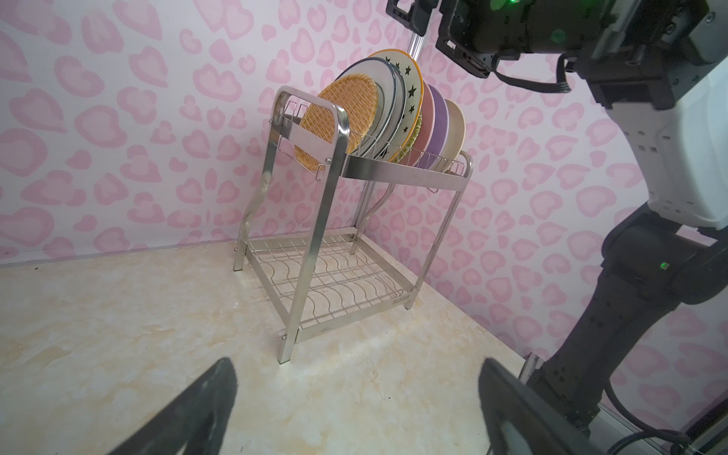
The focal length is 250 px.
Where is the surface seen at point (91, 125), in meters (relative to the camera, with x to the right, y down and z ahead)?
(-0.486, -0.176, 0.467)

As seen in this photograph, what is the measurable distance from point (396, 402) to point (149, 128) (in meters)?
0.70

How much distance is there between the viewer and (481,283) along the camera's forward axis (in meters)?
0.82

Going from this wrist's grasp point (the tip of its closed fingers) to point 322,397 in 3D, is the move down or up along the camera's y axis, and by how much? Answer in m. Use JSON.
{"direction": "down", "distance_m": 0.214}

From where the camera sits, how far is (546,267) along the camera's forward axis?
2.299 feet

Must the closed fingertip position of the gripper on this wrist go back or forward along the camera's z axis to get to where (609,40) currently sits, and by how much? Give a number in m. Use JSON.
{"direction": "forward", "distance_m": 0.089}

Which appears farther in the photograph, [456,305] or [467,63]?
[456,305]

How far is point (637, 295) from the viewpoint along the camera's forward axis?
0.32 m

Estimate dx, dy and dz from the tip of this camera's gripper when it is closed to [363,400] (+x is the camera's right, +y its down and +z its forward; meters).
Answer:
(0.014, 0.229, 0.343)

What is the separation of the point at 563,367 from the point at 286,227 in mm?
772

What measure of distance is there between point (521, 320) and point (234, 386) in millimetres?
869

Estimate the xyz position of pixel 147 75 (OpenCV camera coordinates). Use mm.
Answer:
(-401, -274, 490)

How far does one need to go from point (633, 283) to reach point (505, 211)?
459 mm

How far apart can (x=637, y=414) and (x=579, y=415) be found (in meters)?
0.41

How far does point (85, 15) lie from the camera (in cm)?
41.0

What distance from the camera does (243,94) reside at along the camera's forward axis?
0.62 meters

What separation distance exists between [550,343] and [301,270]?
0.74m

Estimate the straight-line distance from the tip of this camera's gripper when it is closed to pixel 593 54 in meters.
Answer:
0.27

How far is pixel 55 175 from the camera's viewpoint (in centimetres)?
46.3

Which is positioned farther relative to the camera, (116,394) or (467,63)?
(116,394)

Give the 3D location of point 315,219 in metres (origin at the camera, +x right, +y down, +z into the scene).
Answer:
(-0.058, -0.010, 0.363)

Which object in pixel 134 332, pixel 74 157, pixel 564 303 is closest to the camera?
pixel 134 332

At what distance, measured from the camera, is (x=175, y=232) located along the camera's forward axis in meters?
0.65

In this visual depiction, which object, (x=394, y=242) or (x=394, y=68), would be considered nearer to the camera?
(x=394, y=68)

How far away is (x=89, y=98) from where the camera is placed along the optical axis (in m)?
0.45

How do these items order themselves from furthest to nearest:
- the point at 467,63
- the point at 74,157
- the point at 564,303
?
the point at 564,303, the point at 74,157, the point at 467,63

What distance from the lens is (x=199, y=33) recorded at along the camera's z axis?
1.689ft
